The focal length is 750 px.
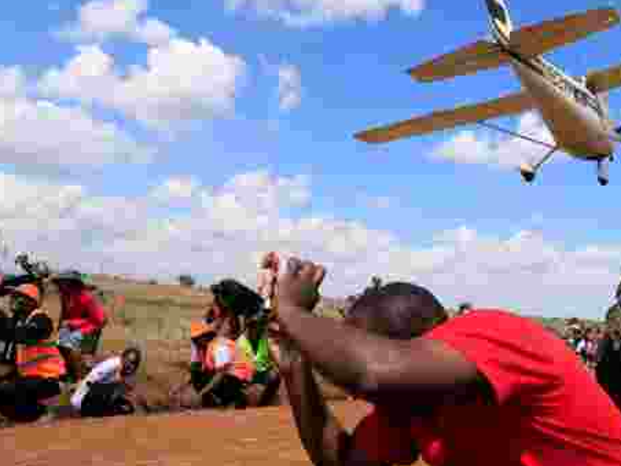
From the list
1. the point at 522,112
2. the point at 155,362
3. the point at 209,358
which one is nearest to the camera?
the point at 209,358

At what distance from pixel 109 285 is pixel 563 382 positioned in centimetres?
4721

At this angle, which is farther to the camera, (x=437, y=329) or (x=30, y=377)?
(x=30, y=377)

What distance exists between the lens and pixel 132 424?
7.68 meters

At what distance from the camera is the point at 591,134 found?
65.1 ft

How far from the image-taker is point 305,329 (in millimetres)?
1886

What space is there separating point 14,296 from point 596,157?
17232 millimetres

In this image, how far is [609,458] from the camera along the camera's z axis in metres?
2.02

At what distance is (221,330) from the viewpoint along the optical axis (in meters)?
9.31

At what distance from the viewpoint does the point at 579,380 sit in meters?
2.01

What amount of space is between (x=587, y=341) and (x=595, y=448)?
18.8 m

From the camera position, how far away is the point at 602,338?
4400mm

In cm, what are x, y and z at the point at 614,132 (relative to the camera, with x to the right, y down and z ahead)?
(950, -312, 2259)

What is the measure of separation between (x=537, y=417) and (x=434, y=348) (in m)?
0.41

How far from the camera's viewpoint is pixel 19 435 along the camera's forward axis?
690cm

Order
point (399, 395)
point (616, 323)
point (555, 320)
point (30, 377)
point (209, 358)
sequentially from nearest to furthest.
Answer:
point (399, 395) < point (616, 323) < point (30, 377) < point (209, 358) < point (555, 320)

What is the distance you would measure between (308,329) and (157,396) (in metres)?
8.78

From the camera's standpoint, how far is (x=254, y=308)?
924 cm

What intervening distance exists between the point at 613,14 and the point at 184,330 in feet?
43.9

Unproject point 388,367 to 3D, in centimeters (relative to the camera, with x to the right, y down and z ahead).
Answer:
(18, 31, 171)

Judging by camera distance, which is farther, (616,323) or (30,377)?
(30,377)

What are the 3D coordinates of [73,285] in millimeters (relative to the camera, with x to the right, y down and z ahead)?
(-2614, 586, 8513)

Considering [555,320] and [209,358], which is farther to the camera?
[555,320]
